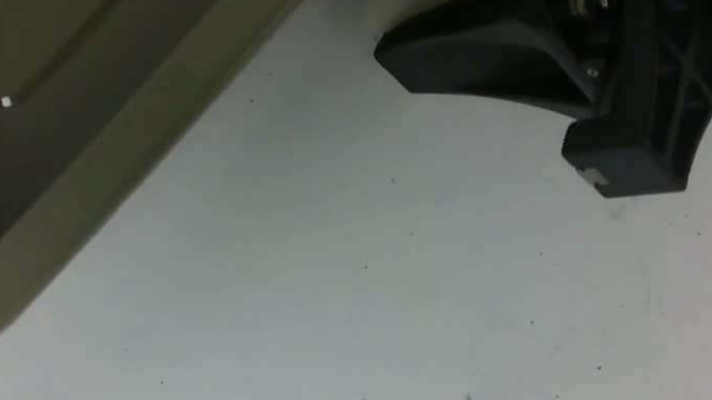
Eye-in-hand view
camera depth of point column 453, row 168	0.311 meters
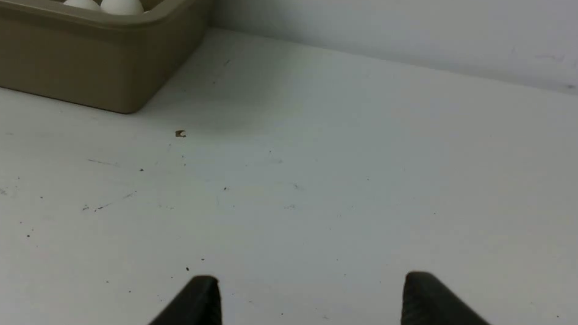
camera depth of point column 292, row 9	0.581 meters
